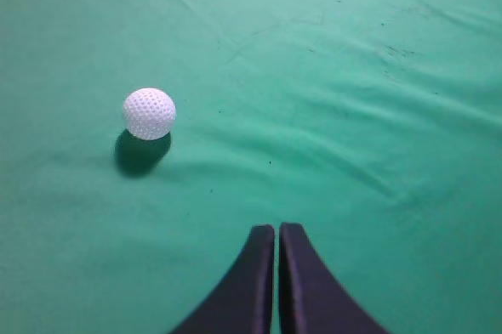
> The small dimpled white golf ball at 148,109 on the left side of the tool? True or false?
True
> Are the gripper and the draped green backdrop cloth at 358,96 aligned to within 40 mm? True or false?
False
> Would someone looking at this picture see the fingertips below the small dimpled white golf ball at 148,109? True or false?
True
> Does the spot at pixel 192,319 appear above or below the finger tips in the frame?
Below
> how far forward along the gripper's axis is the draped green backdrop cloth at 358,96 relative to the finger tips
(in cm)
About 28.1 cm
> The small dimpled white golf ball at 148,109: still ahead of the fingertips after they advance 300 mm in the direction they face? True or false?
False
